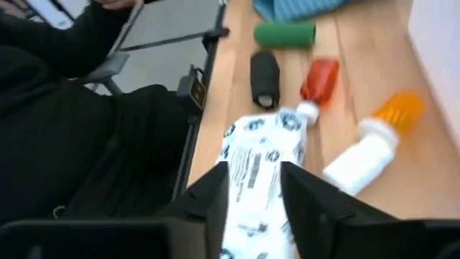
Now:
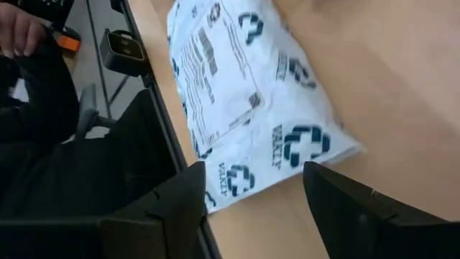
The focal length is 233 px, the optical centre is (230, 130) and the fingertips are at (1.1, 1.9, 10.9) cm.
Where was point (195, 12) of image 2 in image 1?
[262, 141]
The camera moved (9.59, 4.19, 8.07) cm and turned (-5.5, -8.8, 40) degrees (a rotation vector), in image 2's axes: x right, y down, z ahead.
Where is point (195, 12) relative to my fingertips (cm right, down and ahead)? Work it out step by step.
Same point in image 1: (262, 141)
Lens distortion: small
Corrected for the turn = (262, 141) rotated by (5.5, 8.8, -40) degrees = (289, 84)
Parallax in x = 289 - 195 = 94 px
Pixels from centre = 289 - 230 = 59 px
Depth = (focal length * move right - pixels from centre * move ahead) / parallax = (233 * 9.59 - 59 * 8.07) / 94 = (2234.47 - 476.13) / 94 = 1758.34 / 94 = 18.7 cm
Right of the camera = (x - centre x) * depth / focal length = (195 - 230) * 18.7 / 233 = -2.8 cm
Down from the camera = (y - centre y) * depth / focal length = (12 - 130) * 18.7 / 233 = -9.5 cm
Offset = (right, down, depth) - fingertips = (-2.8, -9.5, 18.7) - (1.1, 1.9, 10.9) = (-3.9, -11.4, 7.8) cm
Between the fingers? no
